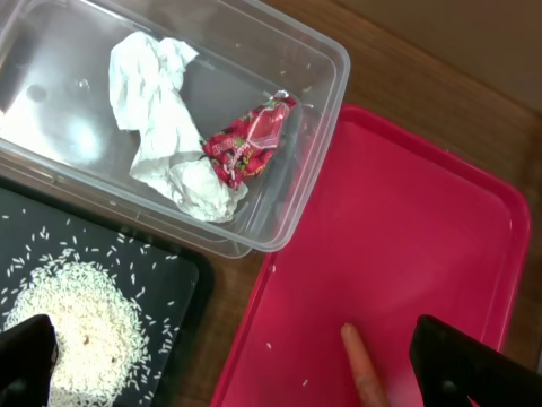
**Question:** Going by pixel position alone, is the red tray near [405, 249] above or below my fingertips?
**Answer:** Above.

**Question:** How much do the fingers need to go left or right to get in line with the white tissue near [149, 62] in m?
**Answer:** 0.080m left.

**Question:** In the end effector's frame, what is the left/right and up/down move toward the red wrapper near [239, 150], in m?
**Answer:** 0.003m right, 0.037m down.

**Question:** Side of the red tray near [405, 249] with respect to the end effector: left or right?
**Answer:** Right.

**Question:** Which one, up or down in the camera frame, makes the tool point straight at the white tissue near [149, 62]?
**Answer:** Up.

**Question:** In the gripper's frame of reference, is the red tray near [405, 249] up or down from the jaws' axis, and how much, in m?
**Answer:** 0.156m down.

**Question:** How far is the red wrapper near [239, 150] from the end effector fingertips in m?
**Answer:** 0.272m.

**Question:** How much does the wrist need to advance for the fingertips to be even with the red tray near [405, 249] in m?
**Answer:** 0.280m.

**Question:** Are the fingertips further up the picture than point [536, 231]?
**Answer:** No.

